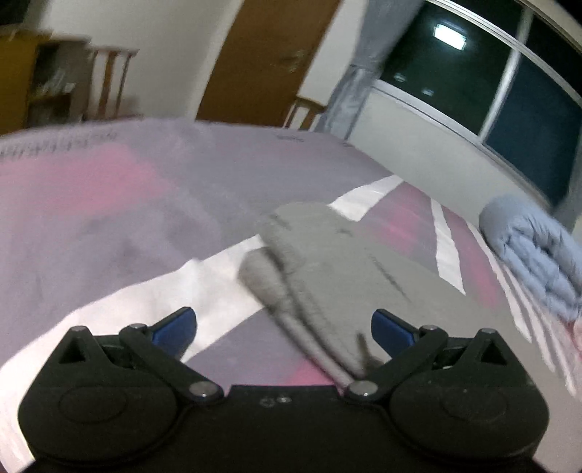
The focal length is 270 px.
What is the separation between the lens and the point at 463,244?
58.1cm

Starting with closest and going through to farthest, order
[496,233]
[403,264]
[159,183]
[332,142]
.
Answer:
[159,183], [403,264], [496,233], [332,142]

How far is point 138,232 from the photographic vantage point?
176 millimetres

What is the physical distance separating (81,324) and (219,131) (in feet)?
1.523

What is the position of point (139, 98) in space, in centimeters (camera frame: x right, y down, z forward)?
(-107.6, -109.6, 158.1)

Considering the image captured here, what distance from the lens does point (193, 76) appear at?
181.4 centimetres

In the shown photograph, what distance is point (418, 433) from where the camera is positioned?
0.040 m

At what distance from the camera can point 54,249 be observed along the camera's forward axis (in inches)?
4.90

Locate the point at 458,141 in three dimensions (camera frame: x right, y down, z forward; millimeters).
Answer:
(1094, -658, 1353)

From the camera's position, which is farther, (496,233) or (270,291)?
(496,233)

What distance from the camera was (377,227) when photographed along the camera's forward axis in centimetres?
40.0

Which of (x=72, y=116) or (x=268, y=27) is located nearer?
(x=72, y=116)

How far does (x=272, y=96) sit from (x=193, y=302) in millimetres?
1897

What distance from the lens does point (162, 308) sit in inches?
5.29

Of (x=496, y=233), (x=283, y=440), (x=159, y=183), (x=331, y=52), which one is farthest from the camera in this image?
(x=331, y=52)

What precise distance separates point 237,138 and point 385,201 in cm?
33.7

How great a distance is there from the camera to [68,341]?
6.7 cm

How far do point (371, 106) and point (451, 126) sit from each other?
547 mm

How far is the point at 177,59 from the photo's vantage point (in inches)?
62.32

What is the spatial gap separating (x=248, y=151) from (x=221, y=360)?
0.391m

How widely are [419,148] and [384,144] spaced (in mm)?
233

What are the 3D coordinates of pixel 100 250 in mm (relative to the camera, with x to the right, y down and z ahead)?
(-118, 2, 145)

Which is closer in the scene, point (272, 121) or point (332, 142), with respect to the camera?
point (332, 142)
